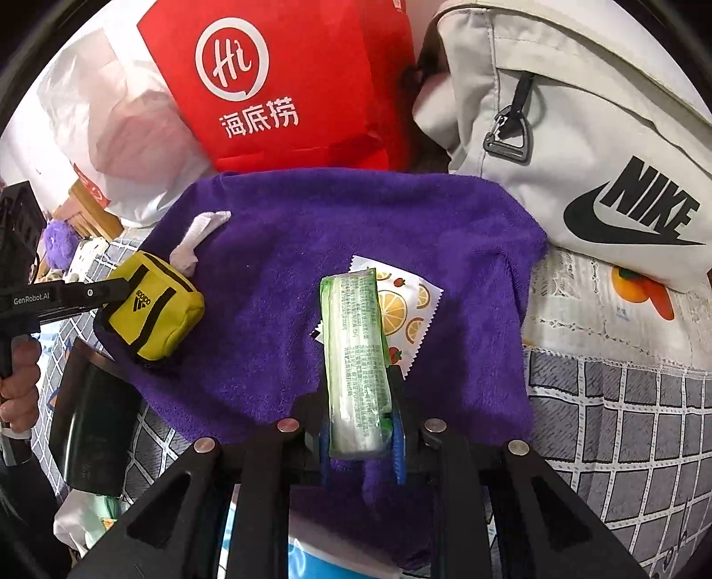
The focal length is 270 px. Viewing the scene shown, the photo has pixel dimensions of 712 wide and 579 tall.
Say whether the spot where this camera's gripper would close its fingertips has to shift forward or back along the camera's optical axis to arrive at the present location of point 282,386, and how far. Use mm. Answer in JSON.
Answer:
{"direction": "forward", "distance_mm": 20}

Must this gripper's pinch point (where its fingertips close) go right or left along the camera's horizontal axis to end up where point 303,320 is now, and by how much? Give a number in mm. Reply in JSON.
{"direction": "left", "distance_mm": 39}

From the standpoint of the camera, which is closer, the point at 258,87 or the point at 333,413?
the point at 333,413

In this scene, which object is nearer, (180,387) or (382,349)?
(382,349)

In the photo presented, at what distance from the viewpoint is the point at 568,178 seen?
4.81 inches

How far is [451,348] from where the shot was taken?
13.6cm

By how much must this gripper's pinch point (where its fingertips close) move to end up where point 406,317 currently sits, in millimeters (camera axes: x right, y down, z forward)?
(25, -28, 29)

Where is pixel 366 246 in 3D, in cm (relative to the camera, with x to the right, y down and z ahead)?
(0.4, -4.1, 19.4)

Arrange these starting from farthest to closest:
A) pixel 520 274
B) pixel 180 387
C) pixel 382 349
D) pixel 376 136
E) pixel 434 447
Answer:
pixel 376 136
pixel 180 387
pixel 520 274
pixel 382 349
pixel 434 447

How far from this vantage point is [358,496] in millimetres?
102

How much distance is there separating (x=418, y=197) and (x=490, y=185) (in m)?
0.053

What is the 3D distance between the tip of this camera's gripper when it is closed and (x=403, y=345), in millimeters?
33

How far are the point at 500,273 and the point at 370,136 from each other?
0.139 m

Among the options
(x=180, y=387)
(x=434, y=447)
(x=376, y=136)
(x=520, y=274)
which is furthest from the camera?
(x=376, y=136)

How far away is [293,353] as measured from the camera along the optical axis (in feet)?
0.532

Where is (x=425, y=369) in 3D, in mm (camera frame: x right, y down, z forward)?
(34, 35, 139)

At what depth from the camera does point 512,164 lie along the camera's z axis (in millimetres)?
142

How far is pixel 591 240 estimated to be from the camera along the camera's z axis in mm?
141

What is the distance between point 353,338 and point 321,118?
6.91 inches

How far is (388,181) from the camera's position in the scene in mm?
189

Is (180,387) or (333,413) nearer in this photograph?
(333,413)

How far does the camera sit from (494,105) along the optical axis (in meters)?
0.131

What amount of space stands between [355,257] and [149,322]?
0.165 m

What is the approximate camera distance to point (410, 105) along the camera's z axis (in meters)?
0.191

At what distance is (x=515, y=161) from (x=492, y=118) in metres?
0.034

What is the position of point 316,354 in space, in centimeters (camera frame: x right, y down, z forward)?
(-2.7, 3.0, 15.8)

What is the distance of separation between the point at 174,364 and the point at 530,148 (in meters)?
0.288
